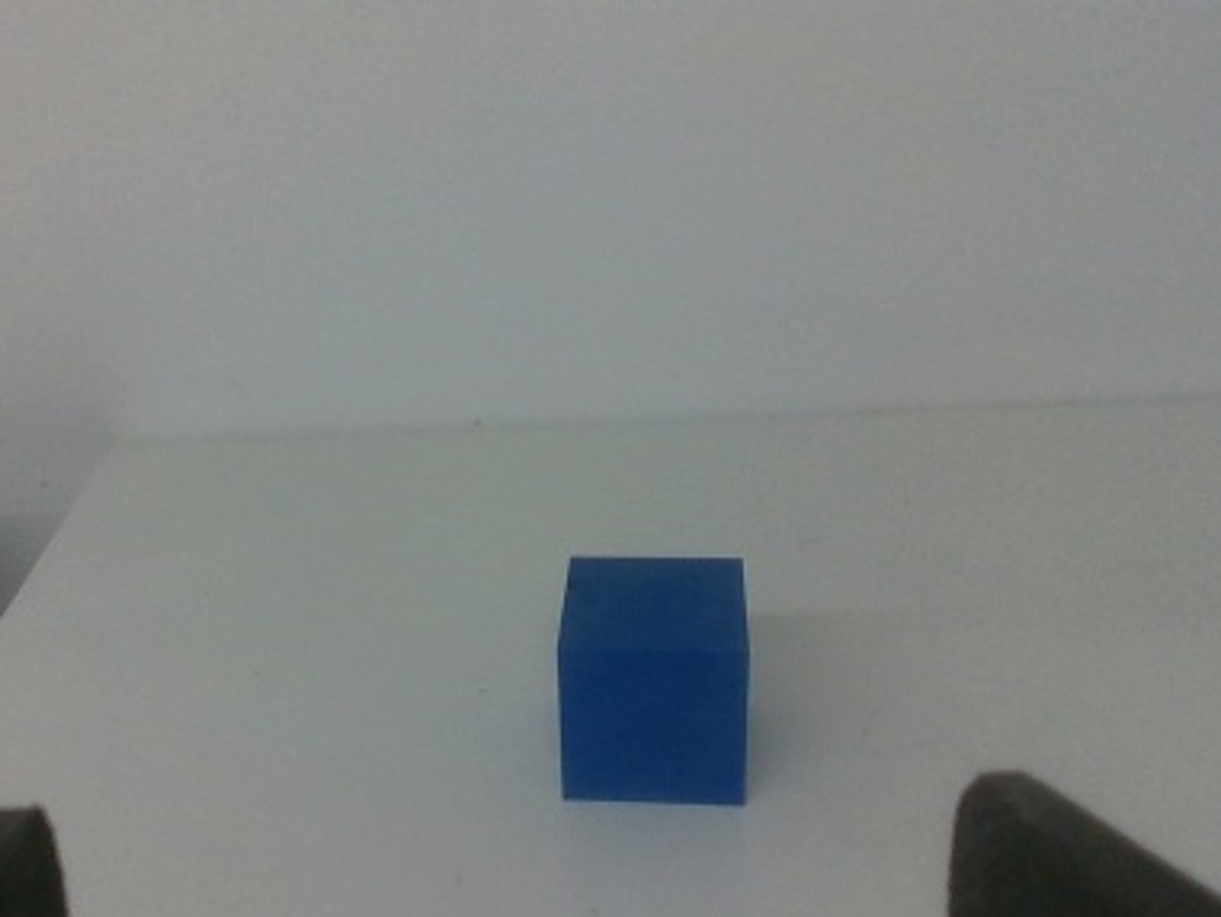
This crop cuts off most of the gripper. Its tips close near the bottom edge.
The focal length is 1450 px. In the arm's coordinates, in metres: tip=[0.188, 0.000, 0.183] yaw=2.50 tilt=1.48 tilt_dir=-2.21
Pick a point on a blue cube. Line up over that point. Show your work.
Blue cube: pixel (658, 684)
Where the gripper would land: below the picture
Offset right in the picture ≈ 0.040 m
Offset up in the picture ≈ 0.237 m
Picture right, in the arm's axes = (cos(yaw), sin(yaw)) = (cos(2.50), sin(2.50)) = (-0.801, 0.598)
Picture up, in the arm's axes = (-sin(yaw), cos(yaw)) = (-0.598, -0.801)
Move = offset right × picture right + offset up × picture up = 0.040 × (-0.801, 0.598) + 0.237 × (-0.598, -0.801) = (-0.174, -0.166) m
Target = tip + move = (0.188, 0.000) + (-0.174, -0.166) = (0.014, -0.166) m
Length of the move = √((-0.174)² + (-0.166)²) = 0.240 m
Lined up already (within 0.02 m)? 0.240 ≥ 0.02, so no
